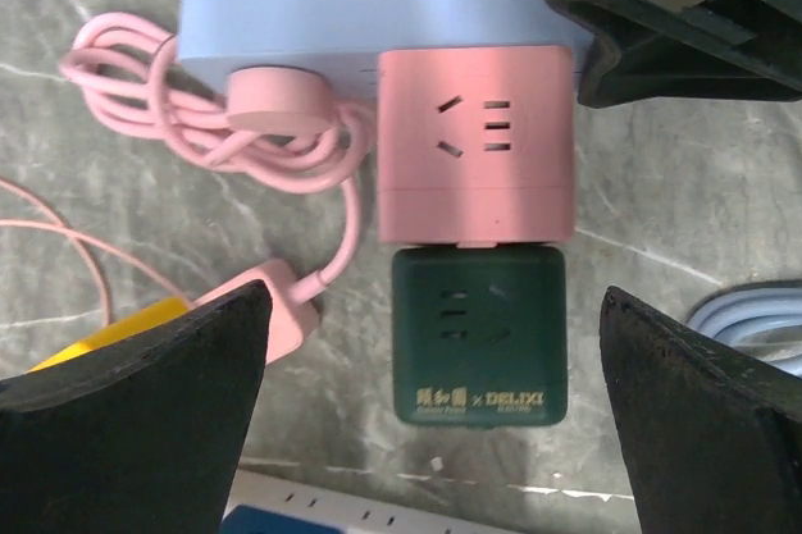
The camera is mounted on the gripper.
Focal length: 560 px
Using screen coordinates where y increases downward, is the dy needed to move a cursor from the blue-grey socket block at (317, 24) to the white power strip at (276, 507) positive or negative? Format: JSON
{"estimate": "positive"}
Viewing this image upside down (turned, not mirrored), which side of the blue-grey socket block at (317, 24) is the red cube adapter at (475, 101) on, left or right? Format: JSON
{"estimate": "left"}
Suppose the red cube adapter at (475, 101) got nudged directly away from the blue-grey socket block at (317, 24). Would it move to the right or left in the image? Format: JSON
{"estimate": "right"}
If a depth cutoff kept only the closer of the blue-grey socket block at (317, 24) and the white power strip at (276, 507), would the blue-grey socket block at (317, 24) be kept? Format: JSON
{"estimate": "yes"}
